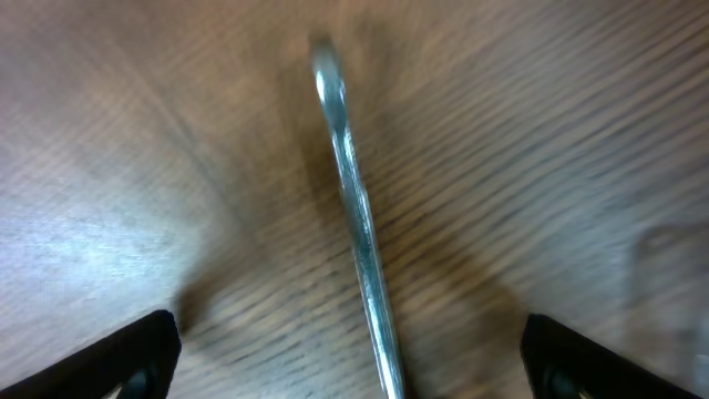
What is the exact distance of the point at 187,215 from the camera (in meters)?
0.093

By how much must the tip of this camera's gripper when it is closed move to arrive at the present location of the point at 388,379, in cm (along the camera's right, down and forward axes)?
(1.1, 1.7, 0.7)

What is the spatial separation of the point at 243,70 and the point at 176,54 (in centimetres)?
1.6

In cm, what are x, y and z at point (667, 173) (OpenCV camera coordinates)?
(8.0, -0.6, 9.0)

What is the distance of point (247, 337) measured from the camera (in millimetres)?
99

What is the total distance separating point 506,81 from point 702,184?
0.058 metres

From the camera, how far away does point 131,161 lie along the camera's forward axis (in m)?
0.090

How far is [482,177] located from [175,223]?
0.261 ft

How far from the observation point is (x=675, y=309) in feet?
0.319

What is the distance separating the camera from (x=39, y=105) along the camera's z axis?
8.7 cm

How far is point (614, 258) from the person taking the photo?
94mm

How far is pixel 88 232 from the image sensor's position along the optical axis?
94 millimetres

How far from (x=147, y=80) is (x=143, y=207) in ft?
0.105

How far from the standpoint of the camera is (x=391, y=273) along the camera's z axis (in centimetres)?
9.6

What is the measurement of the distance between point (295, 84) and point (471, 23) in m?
0.044

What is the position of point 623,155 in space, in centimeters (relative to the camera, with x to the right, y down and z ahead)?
(6.8, -1.1, 8.9)

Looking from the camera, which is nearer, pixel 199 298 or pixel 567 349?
pixel 567 349

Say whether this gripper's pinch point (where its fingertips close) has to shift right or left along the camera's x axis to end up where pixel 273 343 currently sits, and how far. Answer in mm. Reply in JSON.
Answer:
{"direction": "left", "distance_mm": 22}

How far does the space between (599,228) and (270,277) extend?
0.287ft

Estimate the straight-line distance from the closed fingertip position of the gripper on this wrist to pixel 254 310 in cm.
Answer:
2.7

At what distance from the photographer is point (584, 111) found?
0.087 meters

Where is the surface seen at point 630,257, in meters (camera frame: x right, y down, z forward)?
(0.074, 0.016, 0.094)

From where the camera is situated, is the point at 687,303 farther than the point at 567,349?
Yes
